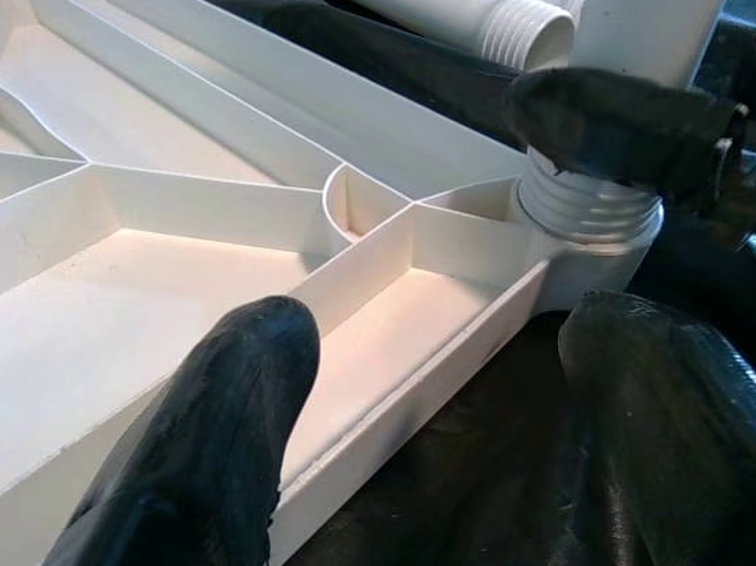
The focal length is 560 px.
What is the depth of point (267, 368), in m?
0.08
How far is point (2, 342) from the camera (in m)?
0.18
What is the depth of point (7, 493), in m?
0.11
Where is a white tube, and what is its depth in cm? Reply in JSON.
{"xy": [646, 25], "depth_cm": 13.8}
